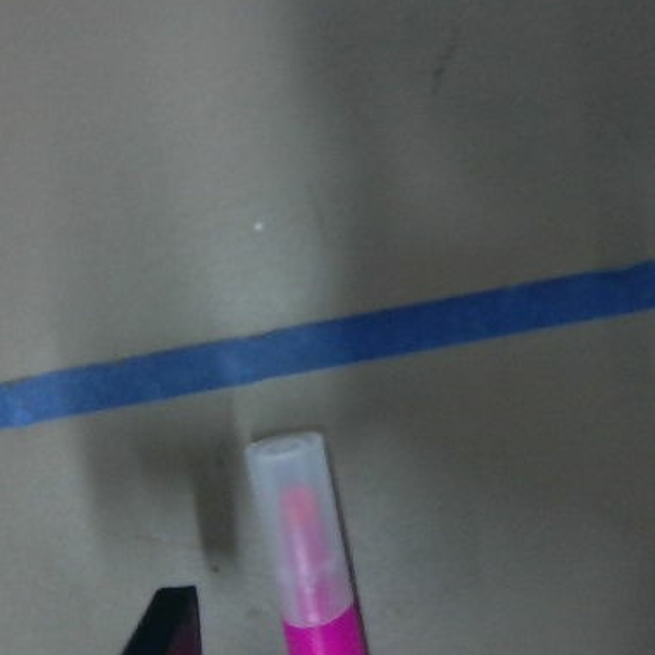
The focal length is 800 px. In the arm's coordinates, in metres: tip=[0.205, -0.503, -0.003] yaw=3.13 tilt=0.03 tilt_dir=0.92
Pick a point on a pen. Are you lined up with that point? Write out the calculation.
Pen: pixel (318, 586)
Going straight down, the gripper lands at: (436, 579)
Gap right in the image ≈ -0.025 m
Gap up in the image ≈ 0.001 m
Image right, in the arm's axes = (cos(yaw), sin(yaw)) = (cos(3.13), sin(3.13)) = (-1.000, 0.012)
Image up, in the arm's axes = (-sin(yaw), cos(yaw)) = (-0.012, -1.000)
Move = gap right × image right + gap up × image up = -0.025 × (-1.000, 0.012) + 0.001 × (-0.012, -1.000) = (0.025, -0.001) m
New position = tip + move = (0.205, -0.503) + (0.025, -0.001) = (0.230, -0.504) m
Length of the move = √(0.025² + (-0.001)²) = 0.025 m
Lined up (within 0.02 m)? 0.025 ≥ 0.02, so no
